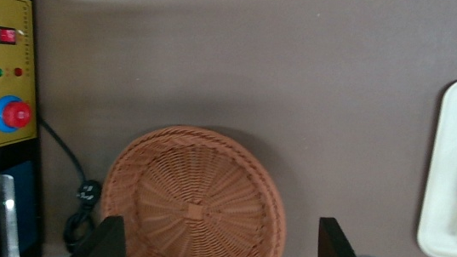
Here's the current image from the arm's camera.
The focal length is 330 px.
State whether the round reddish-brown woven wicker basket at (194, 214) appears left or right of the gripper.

left

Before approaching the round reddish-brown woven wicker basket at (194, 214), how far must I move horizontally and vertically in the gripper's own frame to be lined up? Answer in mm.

left 75 millimetres, then down 170 millimetres

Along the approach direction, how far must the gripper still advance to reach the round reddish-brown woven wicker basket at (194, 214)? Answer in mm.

351 millimetres

